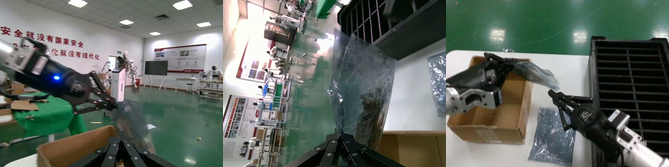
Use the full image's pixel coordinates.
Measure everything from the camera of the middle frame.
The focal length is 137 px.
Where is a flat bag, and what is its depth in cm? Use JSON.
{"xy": [437, 83], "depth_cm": 35.5}
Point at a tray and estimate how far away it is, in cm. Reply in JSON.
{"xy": [390, 24], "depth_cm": 42.8}
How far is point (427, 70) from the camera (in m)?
0.411
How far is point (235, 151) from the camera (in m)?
5.923
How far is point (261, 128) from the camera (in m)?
6.044
